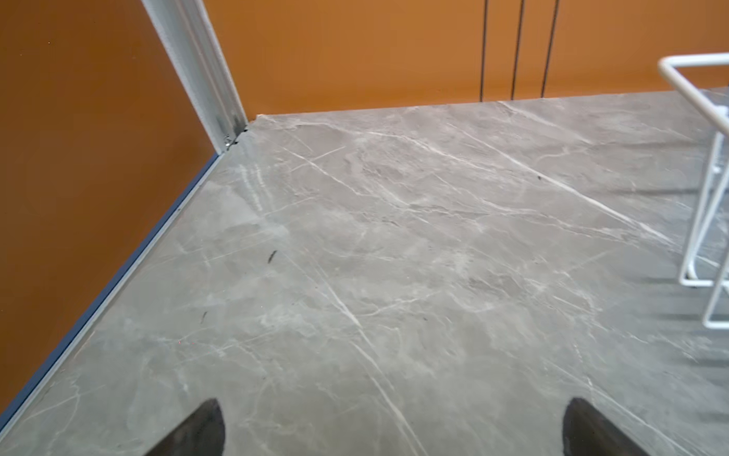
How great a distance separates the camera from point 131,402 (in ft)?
0.711

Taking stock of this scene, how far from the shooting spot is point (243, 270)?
27.5 cm

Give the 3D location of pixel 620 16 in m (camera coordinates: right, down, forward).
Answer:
(0.271, -0.209, 0.344)

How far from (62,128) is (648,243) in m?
0.453

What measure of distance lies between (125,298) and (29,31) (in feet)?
0.662

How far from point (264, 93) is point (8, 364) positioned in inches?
13.73

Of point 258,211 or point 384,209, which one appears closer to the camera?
point 384,209

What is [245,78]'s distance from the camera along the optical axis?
467mm

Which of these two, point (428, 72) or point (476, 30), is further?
point (428, 72)

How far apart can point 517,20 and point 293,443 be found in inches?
16.34

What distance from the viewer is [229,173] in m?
0.378

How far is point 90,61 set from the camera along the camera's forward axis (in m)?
0.329

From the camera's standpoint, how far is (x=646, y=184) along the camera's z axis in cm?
26.1

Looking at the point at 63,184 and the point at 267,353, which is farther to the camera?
the point at 63,184

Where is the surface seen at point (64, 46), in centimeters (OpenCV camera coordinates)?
(-24.4, -13.9, 30.7)

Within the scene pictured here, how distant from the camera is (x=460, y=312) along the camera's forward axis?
21.5cm

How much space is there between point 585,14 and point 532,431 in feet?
1.271

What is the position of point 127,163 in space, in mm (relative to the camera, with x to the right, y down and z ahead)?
(-229, -59, 365)

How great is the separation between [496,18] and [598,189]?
0.216 m

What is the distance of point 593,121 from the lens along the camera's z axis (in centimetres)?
33.6

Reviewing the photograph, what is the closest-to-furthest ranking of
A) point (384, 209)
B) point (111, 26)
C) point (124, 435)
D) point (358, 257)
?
point (124, 435) → point (358, 257) → point (384, 209) → point (111, 26)

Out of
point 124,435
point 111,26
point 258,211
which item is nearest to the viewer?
point 124,435

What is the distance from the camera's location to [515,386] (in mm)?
179
